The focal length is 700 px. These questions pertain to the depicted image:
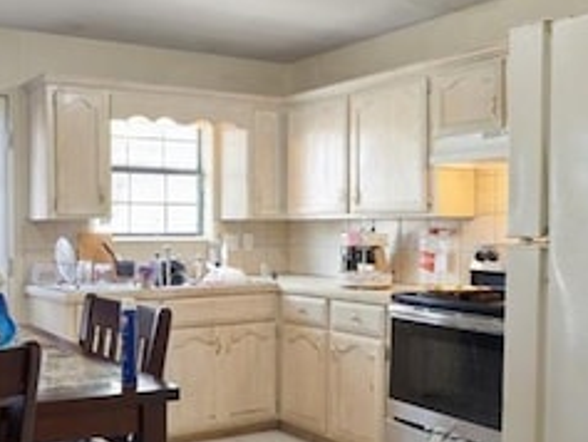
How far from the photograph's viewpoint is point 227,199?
4.95 meters

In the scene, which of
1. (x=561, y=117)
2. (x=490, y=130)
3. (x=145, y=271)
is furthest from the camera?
(x=145, y=271)

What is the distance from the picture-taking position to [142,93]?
426 cm

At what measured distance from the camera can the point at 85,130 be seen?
4.02 meters

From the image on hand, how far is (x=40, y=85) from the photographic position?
3.93 meters

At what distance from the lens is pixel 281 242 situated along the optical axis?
5281 mm

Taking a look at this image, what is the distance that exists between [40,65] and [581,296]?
355 cm

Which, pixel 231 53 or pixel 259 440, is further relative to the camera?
pixel 231 53

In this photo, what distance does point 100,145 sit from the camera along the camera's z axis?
408 centimetres

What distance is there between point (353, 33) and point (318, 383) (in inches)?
88.0

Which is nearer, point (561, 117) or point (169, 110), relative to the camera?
point (561, 117)

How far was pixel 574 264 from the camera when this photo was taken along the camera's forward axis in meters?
1.61

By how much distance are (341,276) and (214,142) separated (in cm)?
127

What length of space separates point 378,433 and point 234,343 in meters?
0.94

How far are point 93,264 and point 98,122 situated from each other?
0.87m

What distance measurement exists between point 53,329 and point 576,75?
304 centimetres

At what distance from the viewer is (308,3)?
4.09 metres

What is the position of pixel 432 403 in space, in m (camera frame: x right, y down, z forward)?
(0.59, 0.84, 3.52)

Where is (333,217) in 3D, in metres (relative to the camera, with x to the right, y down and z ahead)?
(0.20, -0.02, 4.65)

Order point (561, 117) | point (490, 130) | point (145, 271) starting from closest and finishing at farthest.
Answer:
point (561, 117) < point (490, 130) < point (145, 271)

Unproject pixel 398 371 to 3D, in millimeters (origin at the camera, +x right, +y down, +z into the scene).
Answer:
(465, 739, 3698)

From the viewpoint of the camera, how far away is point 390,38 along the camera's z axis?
478cm

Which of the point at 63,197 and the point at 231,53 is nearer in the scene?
the point at 63,197
